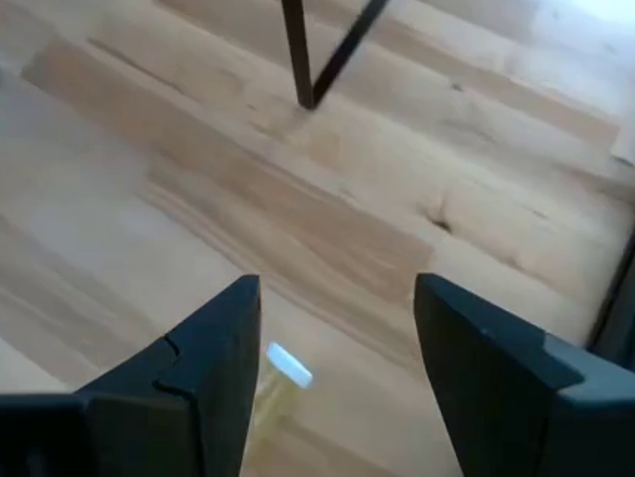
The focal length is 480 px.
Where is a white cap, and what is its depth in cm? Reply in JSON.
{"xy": [281, 359], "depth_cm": 25.2}
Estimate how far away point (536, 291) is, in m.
0.255
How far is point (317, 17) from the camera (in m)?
0.319
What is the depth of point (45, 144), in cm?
30.1
